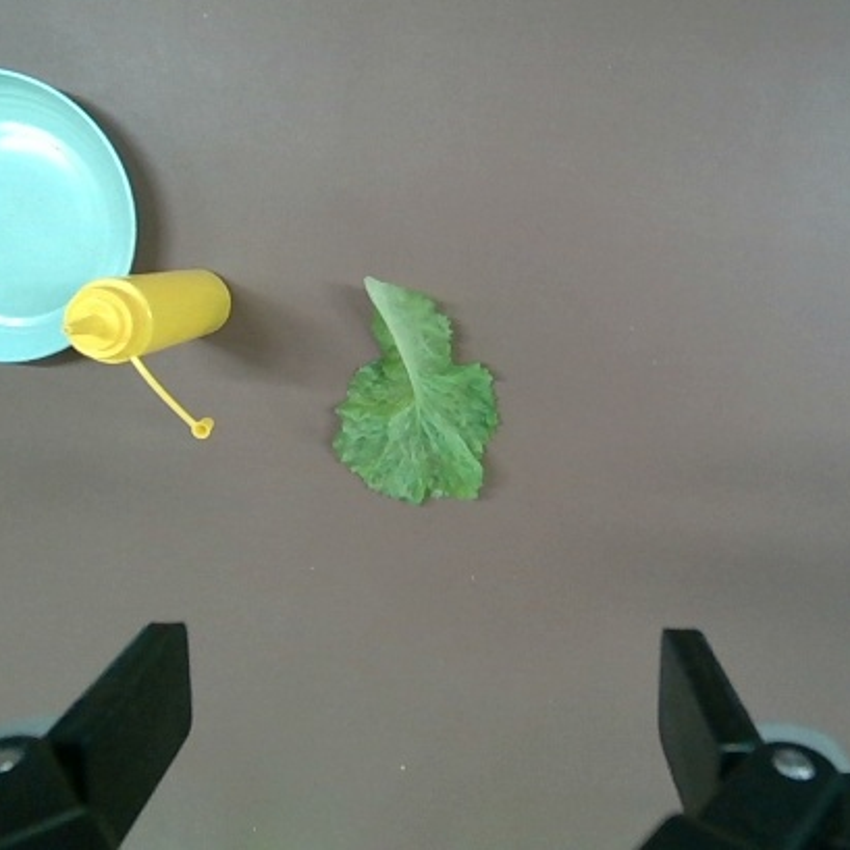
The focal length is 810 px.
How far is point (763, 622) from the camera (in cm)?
60.6
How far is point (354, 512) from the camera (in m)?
0.60
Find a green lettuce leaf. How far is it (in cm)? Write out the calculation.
Pixel: (418, 412)
Edges: (399, 498), (439, 313)
Size in pixels = sqrt((439 - 399)**2 + (498 - 313)**2) = 189 px
True size ~ 14.0 cm
Depth = focal length * true size / size in pixels = 810 * 14.0 / 189 = 60.0 cm
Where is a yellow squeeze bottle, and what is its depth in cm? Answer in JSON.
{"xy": [127, 319], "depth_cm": 43.1}
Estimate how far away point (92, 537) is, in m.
0.61
